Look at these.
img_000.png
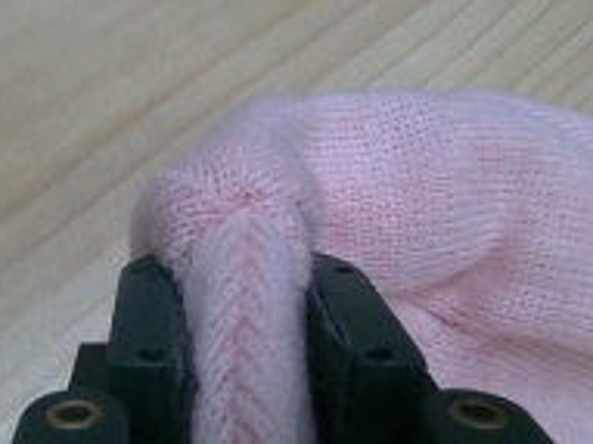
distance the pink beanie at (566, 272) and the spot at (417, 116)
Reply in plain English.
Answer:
4.2 cm or so.
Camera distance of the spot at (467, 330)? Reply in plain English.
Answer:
I'd say 15.1 cm.
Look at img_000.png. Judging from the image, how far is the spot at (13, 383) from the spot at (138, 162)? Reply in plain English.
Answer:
Approximately 6.1 cm.
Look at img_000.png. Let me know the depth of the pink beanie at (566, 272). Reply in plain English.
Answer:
Roughly 14.2 cm.
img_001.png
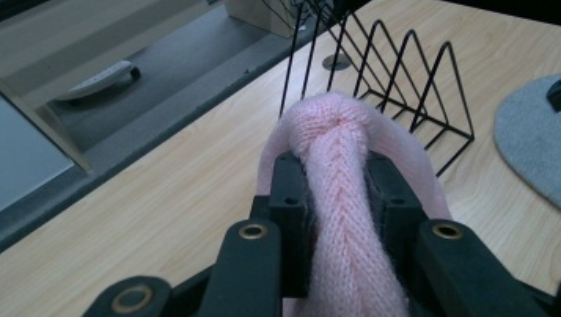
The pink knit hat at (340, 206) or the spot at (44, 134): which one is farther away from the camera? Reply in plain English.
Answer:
The spot at (44, 134) is farther.
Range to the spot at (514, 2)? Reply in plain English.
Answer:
The camera is 124.0 cm from the spot at (514, 2).
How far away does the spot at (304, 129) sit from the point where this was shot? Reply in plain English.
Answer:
I'd estimate 10.8 cm.
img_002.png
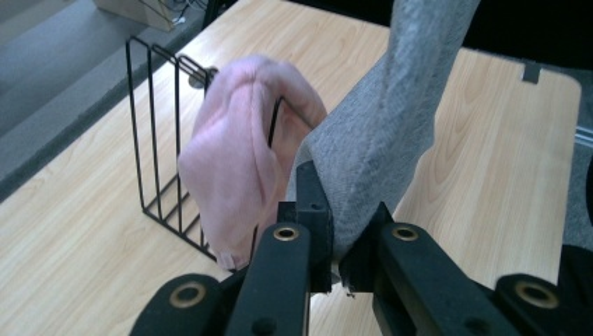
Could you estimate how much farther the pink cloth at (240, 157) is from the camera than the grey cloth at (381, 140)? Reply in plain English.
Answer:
11.6 cm, approximately.
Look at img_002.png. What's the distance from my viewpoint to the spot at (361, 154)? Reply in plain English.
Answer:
Somewhere near 8.2 cm.
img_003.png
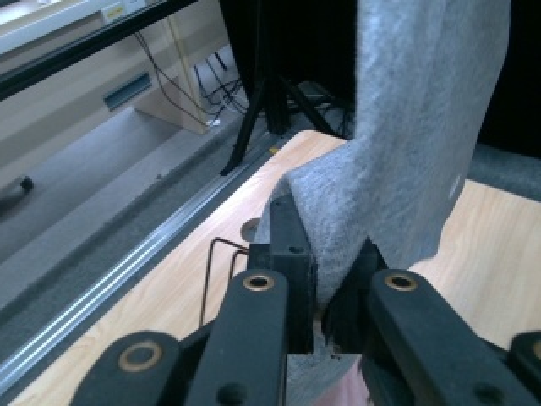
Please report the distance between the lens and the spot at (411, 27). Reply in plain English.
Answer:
It's roughly 7.2 cm from the lens.
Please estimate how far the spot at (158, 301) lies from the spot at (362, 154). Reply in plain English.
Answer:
approx 47.1 cm
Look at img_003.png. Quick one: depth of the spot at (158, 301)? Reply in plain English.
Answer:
The spot at (158, 301) sits about 49.4 cm away.
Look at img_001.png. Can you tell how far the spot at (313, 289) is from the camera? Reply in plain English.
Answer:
8.1 cm, roughly.
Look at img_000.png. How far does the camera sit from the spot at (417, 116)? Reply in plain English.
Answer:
It's 14.0 cm away.
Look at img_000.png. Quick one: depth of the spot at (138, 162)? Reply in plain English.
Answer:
Somewhere near 16.3 cm.
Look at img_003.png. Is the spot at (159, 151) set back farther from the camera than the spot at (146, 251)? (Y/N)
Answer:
Y
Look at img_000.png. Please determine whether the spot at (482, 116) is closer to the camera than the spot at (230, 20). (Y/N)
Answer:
Y
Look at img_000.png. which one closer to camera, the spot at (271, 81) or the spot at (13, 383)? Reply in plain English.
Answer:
Closer: the spot at (13, 383)
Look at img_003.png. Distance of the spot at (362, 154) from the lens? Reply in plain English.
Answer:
The depth is 7.9 cm.
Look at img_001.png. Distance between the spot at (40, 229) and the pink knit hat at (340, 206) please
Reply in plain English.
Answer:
49.8 cm or so.
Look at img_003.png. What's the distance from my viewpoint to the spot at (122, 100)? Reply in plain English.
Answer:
The depth is 140.7 cm.
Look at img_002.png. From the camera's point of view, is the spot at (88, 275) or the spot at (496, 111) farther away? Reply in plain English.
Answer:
The spot at (496, 111), it's more distant.
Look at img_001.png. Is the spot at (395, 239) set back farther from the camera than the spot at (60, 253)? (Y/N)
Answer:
N
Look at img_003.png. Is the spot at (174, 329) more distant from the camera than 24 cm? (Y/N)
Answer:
Y
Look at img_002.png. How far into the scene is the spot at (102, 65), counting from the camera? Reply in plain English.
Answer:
Looks like 143.4 cm.
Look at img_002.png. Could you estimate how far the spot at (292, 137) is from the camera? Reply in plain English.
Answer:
Depth: 24.6 cm.
